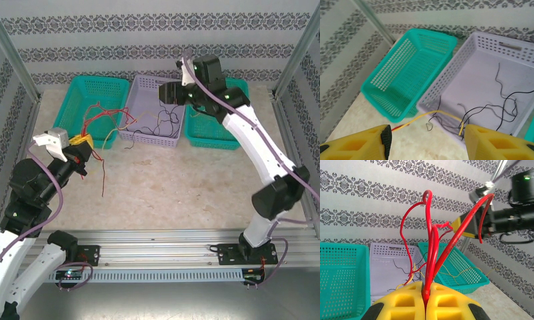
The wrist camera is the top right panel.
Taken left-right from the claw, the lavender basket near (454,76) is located 10.2 centimetres to the right.
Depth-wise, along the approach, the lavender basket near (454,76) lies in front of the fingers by 38.2 centimetres.
